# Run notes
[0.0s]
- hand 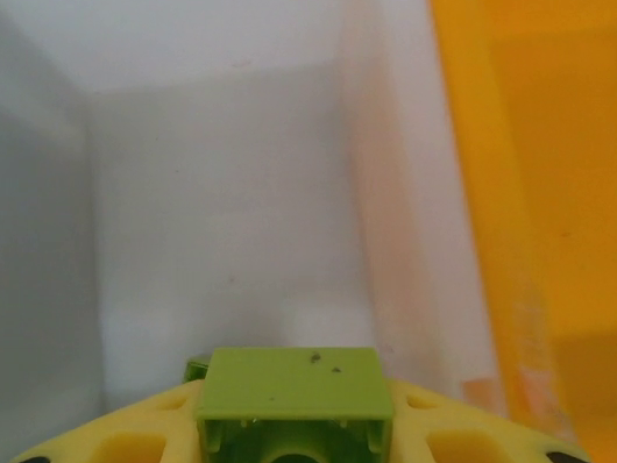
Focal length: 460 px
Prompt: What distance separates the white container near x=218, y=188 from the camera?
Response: 170 mm

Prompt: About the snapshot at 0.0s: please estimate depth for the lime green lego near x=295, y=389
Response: 72 mm

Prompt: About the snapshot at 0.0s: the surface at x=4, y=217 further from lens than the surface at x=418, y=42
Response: Yes

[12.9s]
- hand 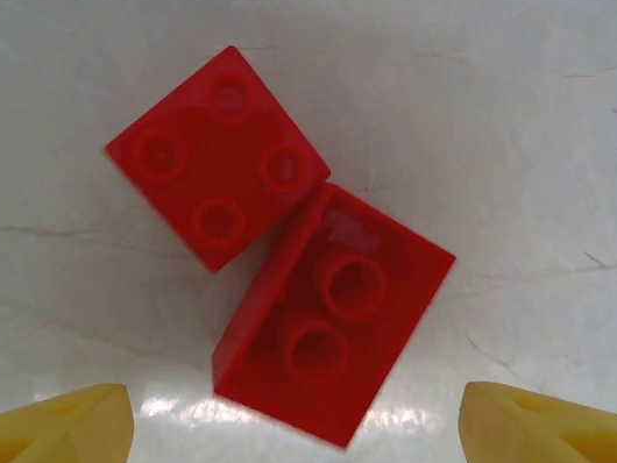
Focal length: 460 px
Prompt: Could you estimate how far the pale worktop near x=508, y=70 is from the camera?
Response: 118 mm

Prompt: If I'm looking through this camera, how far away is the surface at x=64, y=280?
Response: 101 mm

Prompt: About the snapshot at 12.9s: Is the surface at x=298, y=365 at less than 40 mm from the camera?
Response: No

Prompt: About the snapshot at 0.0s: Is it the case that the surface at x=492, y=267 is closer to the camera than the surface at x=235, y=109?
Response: Yes

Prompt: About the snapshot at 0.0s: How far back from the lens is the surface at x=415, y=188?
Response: 91 mm

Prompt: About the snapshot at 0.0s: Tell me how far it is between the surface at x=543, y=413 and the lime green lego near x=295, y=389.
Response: 49 mm

